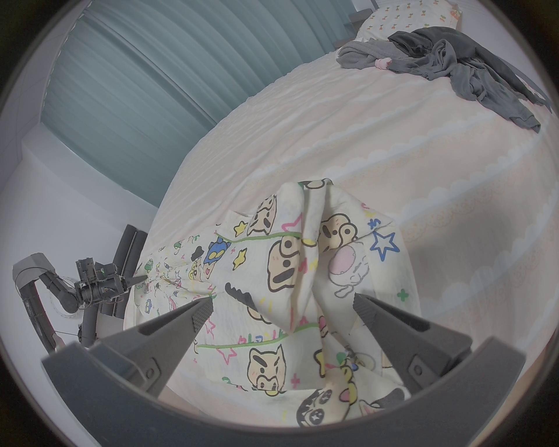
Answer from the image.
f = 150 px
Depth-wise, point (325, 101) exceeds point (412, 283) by 181mm.
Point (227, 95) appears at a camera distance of 1046mm.
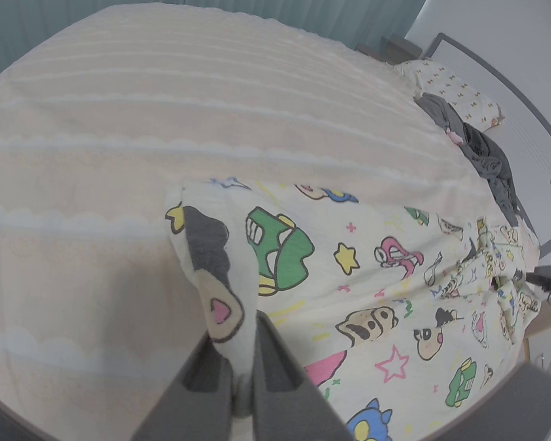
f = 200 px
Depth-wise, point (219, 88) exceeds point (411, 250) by 58mm.
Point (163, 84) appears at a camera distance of 192mm.
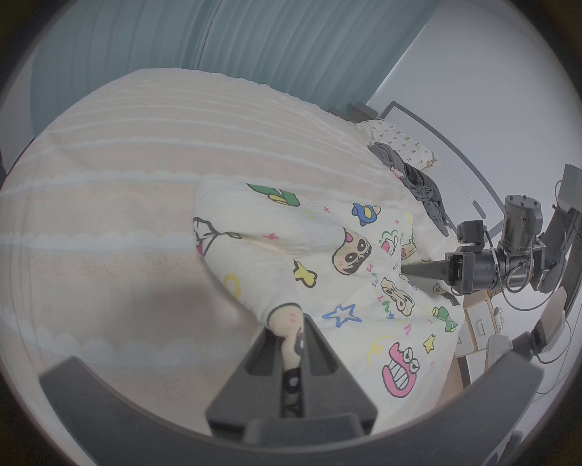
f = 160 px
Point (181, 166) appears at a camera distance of 145mm.
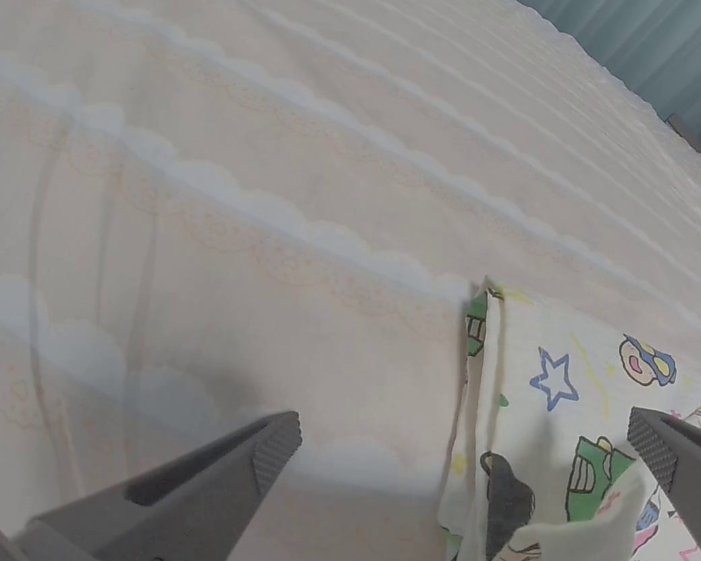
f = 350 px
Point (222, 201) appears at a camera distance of 138mm.
